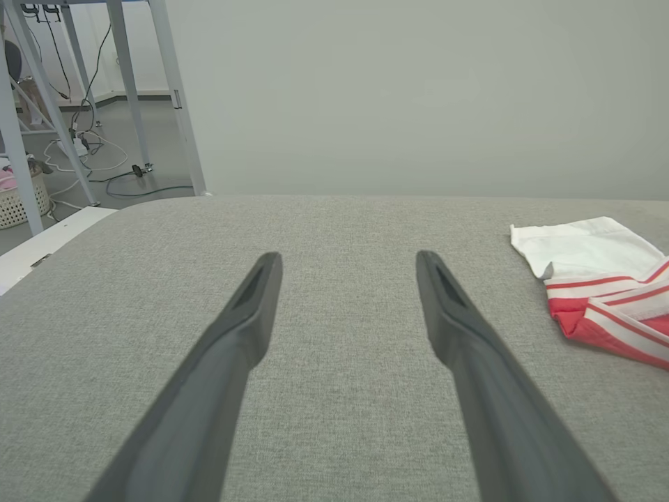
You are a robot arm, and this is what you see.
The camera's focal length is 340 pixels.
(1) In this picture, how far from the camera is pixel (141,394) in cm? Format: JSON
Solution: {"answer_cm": 21.8}
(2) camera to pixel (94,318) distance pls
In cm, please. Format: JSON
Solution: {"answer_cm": 27.4}
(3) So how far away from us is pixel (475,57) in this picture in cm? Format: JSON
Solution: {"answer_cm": 54.0}
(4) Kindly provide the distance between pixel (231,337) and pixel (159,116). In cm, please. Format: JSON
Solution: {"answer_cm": 273.1}
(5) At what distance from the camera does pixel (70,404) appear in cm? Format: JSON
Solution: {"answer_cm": 21.4}
